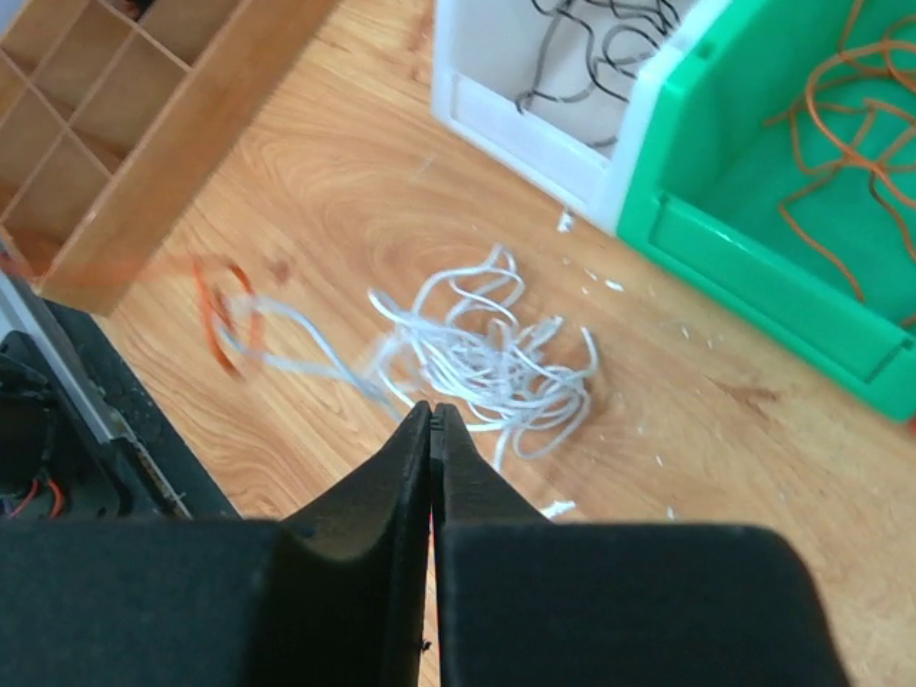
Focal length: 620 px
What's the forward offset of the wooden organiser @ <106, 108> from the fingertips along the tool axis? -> The along-axis distance from the fingertips to the wooden organiser @ <106, 108> works out to 321 millimeters.
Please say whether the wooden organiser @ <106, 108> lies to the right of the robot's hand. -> no
